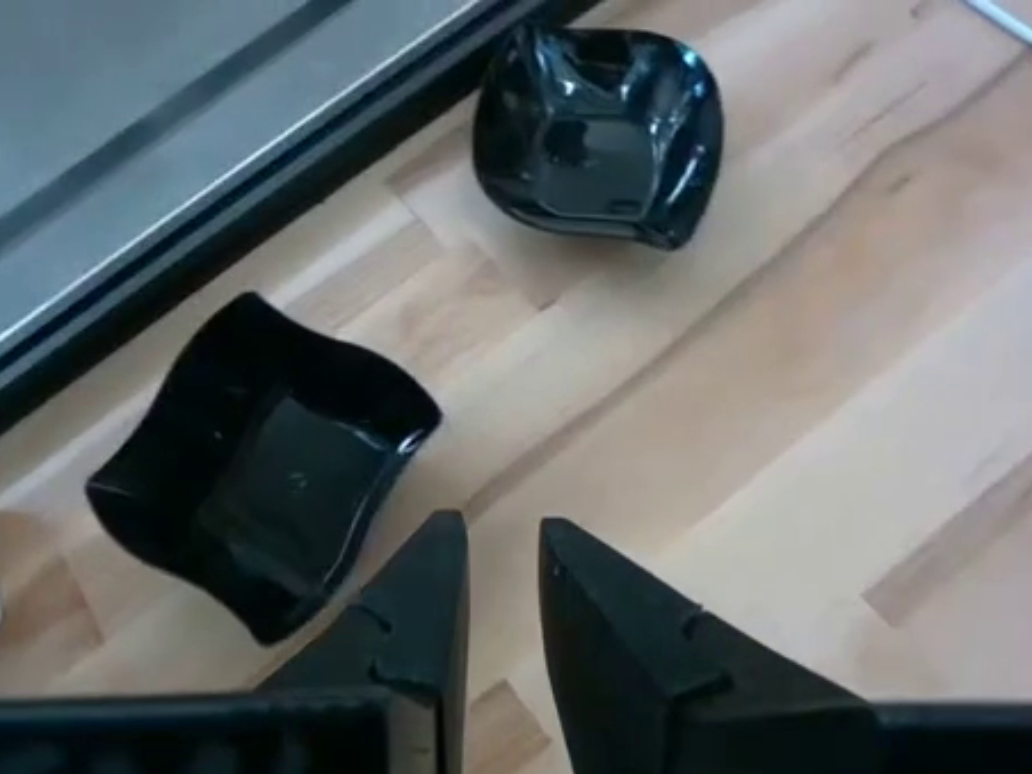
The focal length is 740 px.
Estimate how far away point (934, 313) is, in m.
0.234
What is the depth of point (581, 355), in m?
0.251
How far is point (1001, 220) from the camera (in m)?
0.240
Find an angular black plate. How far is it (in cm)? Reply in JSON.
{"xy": [238, 492], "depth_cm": 25.3}
